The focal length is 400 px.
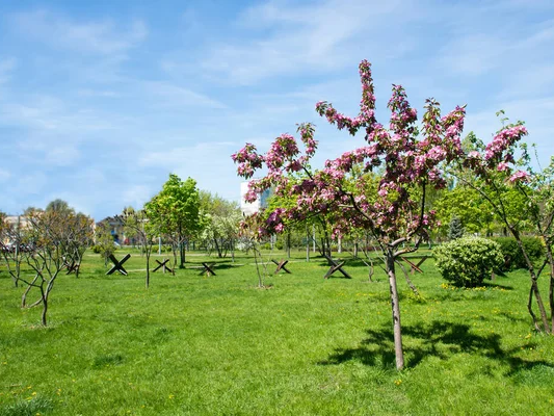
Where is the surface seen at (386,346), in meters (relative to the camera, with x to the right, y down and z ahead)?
(2.64, 3.35, 9.71)

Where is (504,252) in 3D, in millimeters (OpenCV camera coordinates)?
(13811, 2680, 24291)

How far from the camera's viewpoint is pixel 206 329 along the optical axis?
476 inches

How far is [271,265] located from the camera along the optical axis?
38.5m

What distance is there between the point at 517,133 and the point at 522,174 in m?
0.69

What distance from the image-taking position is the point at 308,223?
30864mm

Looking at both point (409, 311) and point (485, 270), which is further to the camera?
point (485, 270)

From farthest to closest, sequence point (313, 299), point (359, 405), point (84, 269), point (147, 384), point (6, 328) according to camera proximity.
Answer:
point (84, 269) > point (313, 299) > point (6, 328) > point (147, 384) > point (359, 405)

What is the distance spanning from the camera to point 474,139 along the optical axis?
9081 millimetres

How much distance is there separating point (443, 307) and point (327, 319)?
395 centimetres

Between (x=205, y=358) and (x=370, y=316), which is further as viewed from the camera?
(x=370, y=316)

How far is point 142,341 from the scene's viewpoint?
11.0 meters

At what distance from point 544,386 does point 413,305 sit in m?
6.73

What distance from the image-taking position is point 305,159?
307 inches

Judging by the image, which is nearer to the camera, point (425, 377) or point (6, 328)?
point (425, 377)

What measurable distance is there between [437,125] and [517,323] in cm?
676

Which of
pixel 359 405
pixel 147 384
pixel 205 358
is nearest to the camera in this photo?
pixel 359 405

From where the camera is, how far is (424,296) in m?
15.1

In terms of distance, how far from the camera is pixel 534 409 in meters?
6.27

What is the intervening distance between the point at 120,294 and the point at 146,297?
199cm

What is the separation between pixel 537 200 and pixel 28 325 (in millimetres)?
14691

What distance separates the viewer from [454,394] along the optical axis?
23.0 ft

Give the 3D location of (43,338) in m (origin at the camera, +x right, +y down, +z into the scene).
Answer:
(-6.50, 3.63, 11.28)
